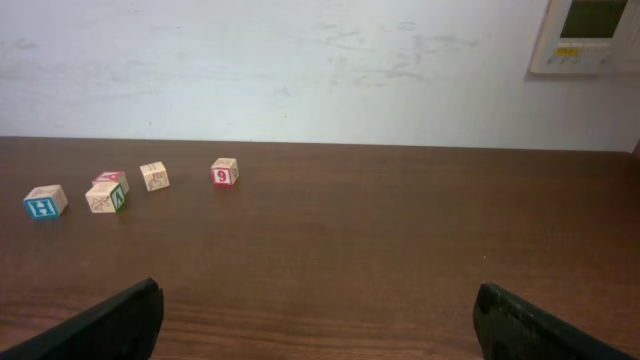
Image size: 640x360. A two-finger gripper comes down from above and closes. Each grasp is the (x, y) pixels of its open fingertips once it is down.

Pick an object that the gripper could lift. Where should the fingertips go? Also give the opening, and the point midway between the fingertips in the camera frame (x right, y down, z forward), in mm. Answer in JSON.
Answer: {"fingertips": [[83, 199], [139, 194]], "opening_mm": 72, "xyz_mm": [-282, 25, 443]}

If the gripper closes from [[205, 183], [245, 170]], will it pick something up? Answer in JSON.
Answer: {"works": true}

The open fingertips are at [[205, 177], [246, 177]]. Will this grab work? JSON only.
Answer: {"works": true}

